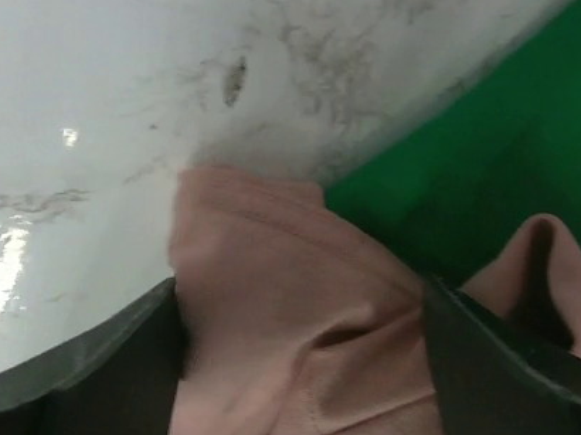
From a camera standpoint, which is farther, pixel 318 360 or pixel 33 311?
pixel 33 311

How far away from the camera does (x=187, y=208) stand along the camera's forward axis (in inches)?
5.84

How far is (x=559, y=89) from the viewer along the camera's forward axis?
5.87 inches

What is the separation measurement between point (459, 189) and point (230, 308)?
72mm

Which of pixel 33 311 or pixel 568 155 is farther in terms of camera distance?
pixel 33 311

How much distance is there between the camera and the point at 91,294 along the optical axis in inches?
7.21

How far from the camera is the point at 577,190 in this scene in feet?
0.531

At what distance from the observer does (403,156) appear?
0.158 metres

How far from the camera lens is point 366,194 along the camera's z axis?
161mm

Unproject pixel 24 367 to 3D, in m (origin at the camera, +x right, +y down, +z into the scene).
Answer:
(-0.042, 0.024, 0.090)

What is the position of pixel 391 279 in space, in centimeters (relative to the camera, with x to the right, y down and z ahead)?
(2.8, 1.7, 15.1)

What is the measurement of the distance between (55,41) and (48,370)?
3.12 inches

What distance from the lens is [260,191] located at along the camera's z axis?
0.149m

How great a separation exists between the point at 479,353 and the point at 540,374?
19 millimetres

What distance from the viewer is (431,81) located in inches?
6.05

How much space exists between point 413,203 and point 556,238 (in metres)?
0.039

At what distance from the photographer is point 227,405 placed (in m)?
0.156

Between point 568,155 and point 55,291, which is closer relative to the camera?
point 568,155

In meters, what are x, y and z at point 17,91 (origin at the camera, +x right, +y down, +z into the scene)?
(-0.066, -0.031, 0.136)

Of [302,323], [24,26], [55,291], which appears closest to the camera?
[24,26]

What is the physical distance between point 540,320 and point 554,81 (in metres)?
0.065

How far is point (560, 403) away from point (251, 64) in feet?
0.348

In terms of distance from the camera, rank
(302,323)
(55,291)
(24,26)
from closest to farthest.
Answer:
(24,26) < (302,323) < (55,291)
